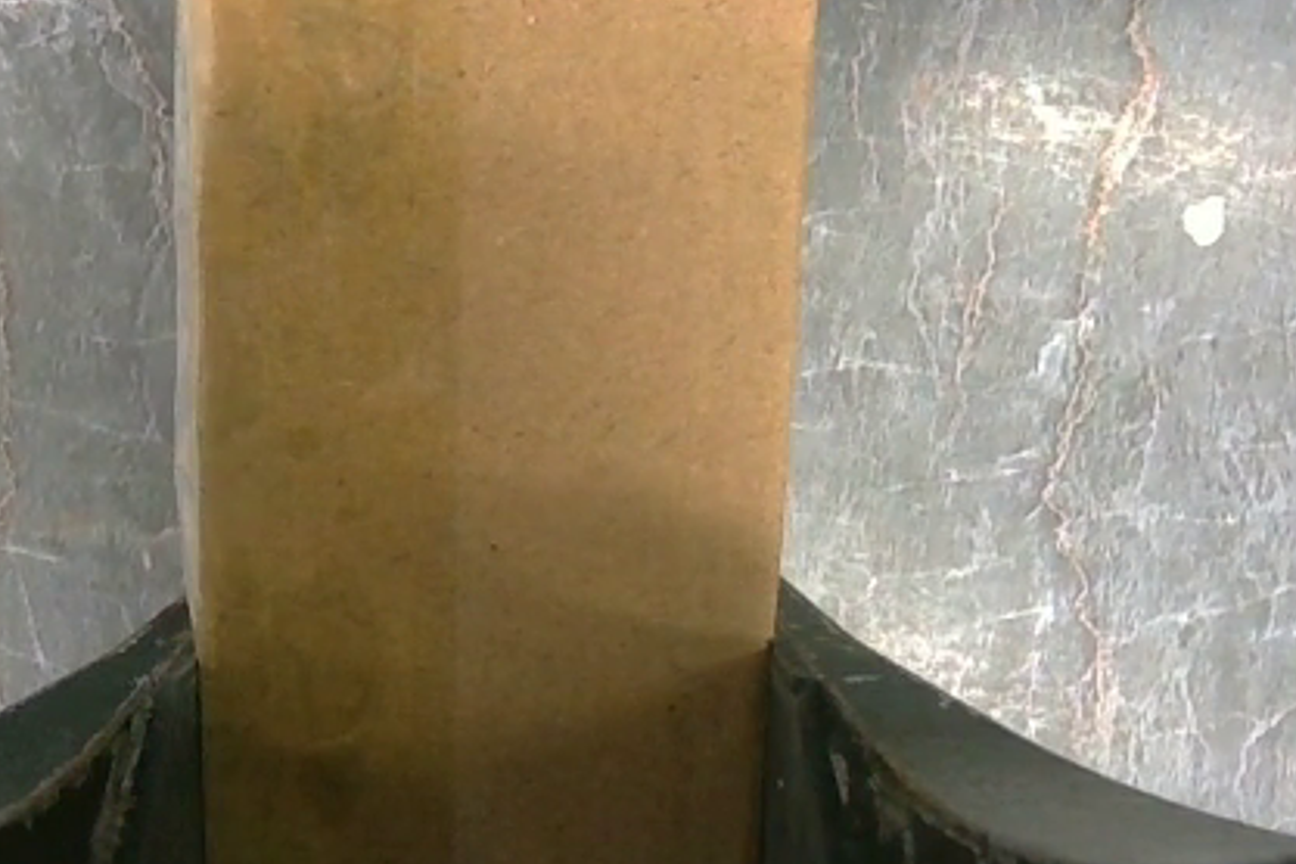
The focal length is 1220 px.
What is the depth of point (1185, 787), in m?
0.199
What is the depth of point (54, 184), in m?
0.197
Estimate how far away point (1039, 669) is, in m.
0.198
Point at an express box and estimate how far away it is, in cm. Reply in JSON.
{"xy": [486, 452], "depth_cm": 10.1}
